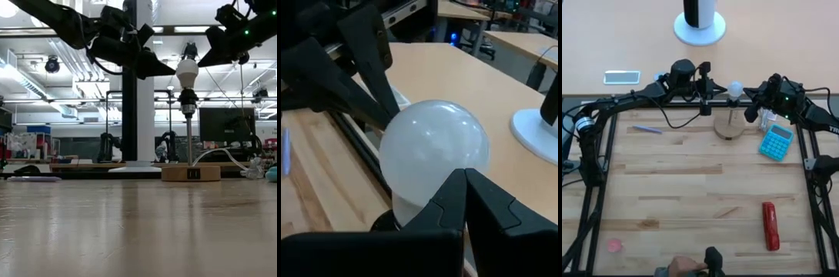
1. What's the spatial distance between the bulb at <432, 146> and pixel <337, 41>?
10.8 centimeters
2. Range to the bulb at <432, 146>?
12.9 centimeters
3. How far into the scene is pixel <497, 138>, counting from the camera?
67.6 centimeters
